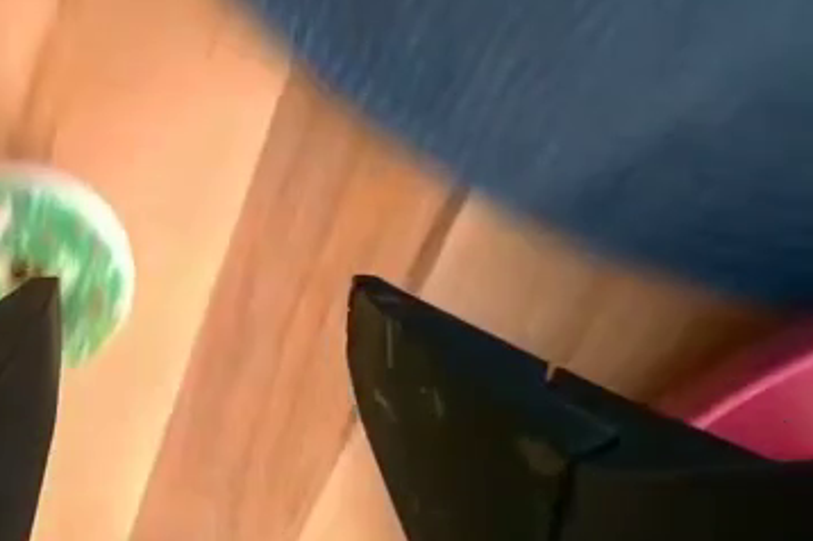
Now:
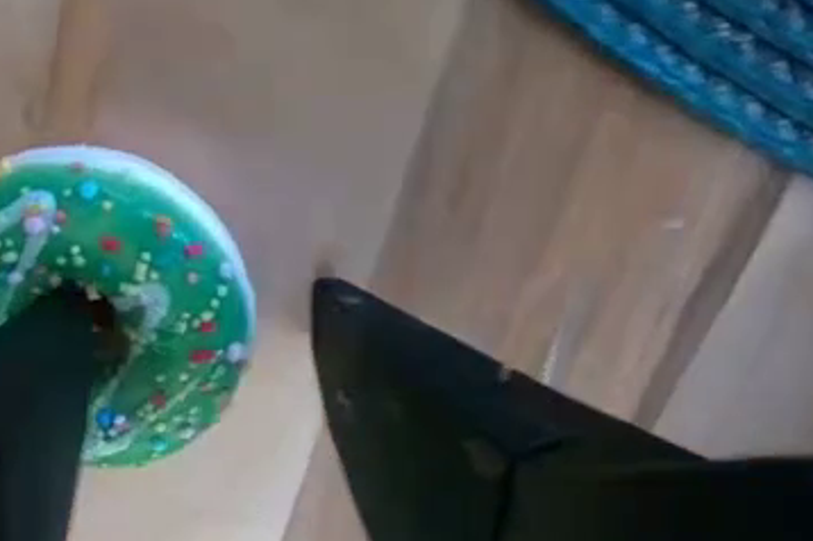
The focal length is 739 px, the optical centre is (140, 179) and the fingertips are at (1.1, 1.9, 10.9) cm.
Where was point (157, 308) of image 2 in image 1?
[72, 274]
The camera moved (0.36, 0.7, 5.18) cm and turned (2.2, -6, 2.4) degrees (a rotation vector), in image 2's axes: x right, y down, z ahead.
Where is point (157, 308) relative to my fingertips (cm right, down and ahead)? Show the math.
In image 1: (72, 274)
Lens distortion: small
Corrected for the turn = (72, 274) rotated by (-2.2, 6, -2.4) degrees = (154, 304)
Parallax in y = 304 - 308 = -4 px, too small to triangulate
Depth ≈ 9.3 cm
Right of the camera = (x - centre x) · depth / focal length = (157 - 140) · 9.3 / 739 = 0.2 cm
Down from the camera = (y - centre y) · depth / focal length = (308 - 179) · 9.3 / 739 = 1.6 cm
From the fingertips = (right, down, depth) - fingertips = (0.2, 1.6, 9.3) - (1.1, 1.9, 10.9) = (-0.9, -0.3, -1.6) cm
Would the fingertips close on that exact spot? yes
